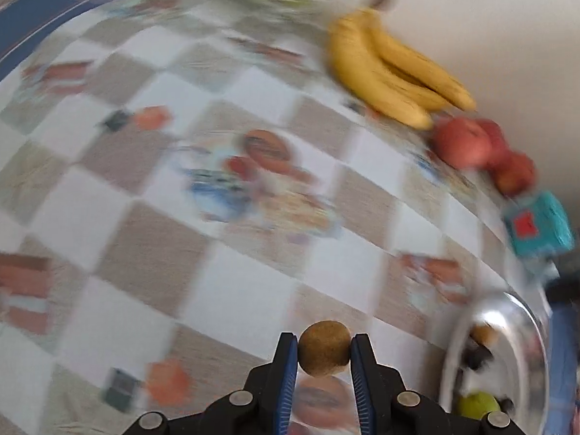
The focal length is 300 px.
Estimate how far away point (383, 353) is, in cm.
23.1
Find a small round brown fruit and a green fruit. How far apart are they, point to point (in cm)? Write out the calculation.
Small round brown fruit: pixel (324, 345), depth ~ 12.2 cm
Green fruit: pixel (473, 406), depth ~ 22.8 cm
Gap in the image plane ~ 17.1 cm
Depth gap = 22.8 - 12.2 = 10.6 cm
Straight-line distance = sqrt(gap in the image plane**2 + depth gap**2) = sqrt(17.1**2 + 10.6**2) = 20.1 cm
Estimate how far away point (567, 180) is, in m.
0.431
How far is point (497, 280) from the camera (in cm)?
33.6
